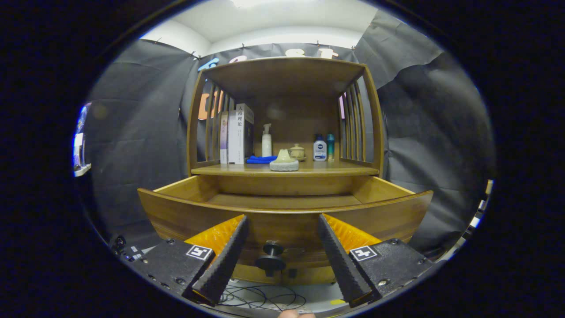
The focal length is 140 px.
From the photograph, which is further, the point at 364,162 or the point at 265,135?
the point at 265,135

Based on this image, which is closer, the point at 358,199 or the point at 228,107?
the point at 358,199

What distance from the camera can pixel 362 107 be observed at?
0.412 metres

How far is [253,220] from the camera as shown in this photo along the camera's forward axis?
0.489 feet

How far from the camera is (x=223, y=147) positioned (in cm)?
53.0

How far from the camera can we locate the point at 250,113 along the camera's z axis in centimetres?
60.5

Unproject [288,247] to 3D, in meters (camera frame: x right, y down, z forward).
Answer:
(0.003, 0.127, 0.150)

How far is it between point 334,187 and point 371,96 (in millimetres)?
371

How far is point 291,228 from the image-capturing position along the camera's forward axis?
0.488 ft

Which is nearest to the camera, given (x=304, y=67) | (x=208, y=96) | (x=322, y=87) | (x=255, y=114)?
(x=304, y=67)

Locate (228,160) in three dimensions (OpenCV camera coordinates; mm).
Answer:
(-230, -2, 536)

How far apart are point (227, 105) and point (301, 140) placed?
15.75 inches

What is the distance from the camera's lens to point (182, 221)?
15.2 cm

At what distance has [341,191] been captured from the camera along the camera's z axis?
0.479m

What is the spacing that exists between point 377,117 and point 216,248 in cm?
45.0

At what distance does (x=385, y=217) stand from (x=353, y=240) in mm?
103

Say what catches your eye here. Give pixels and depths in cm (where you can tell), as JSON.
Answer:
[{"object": "wooden drawer", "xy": [176, 212], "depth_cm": 15.1}, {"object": "small lidded pot", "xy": [296, 151], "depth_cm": 60.4}, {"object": "white pump bottle", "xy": [266, 141], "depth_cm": 63.4}, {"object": "countertop", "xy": [335, 169]}, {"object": "blue cloth", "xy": [260, 159], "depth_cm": 54.3}]

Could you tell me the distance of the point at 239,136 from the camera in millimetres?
520
